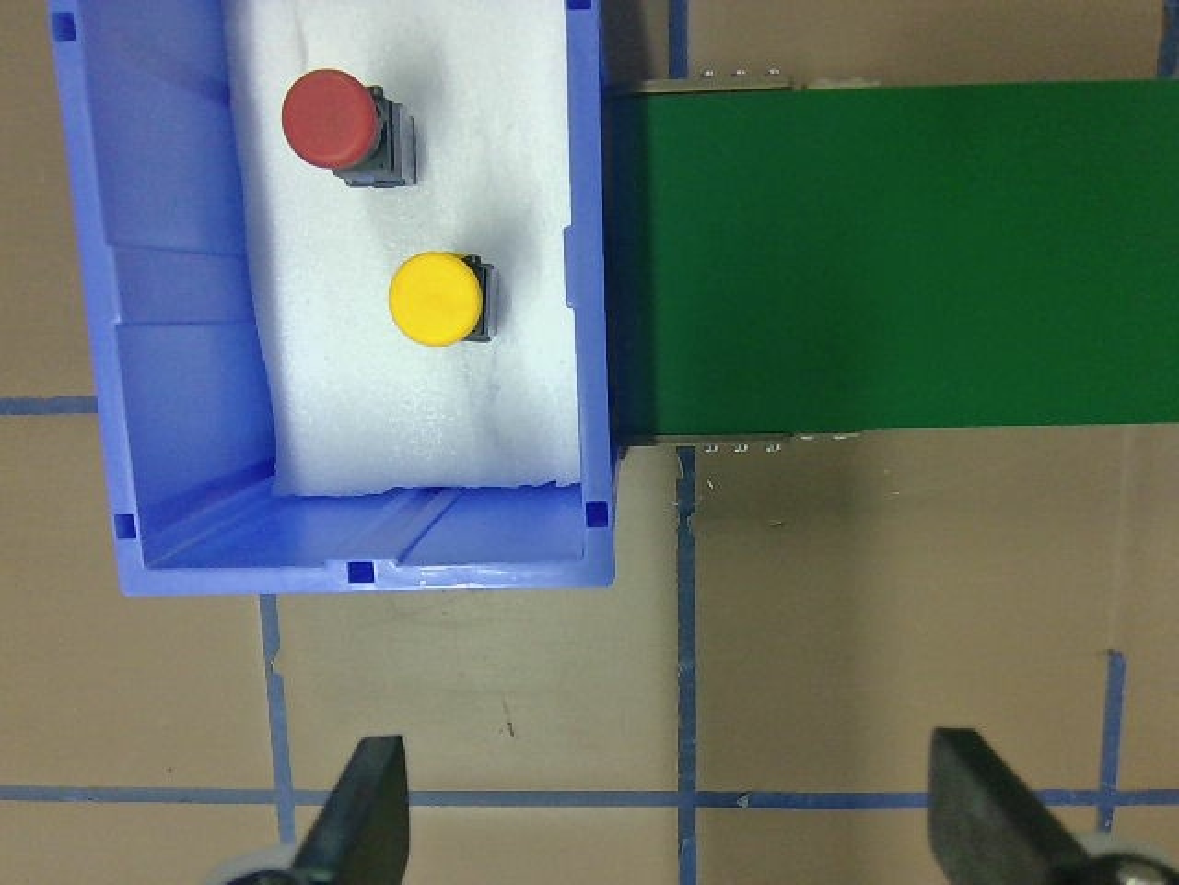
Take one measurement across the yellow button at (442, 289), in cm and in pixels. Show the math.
Real size ≈ 3.7 cm
Endpoints: (442, 253), (442, 345)
Size in the image = 345 - 253 = 92 px
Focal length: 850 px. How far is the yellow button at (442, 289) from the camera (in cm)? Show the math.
Distance from the camera = focal length × real size / size in the image = 850 × 3.7 / 92 = 34.2 cm
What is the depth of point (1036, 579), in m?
0.469
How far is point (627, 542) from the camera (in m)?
0.476
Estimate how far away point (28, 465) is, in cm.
48.6
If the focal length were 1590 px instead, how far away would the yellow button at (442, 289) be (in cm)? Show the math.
Distance from the camera = focal length × real size / size in the image = 1590 × 3.7 / 92 = 63.9 cm
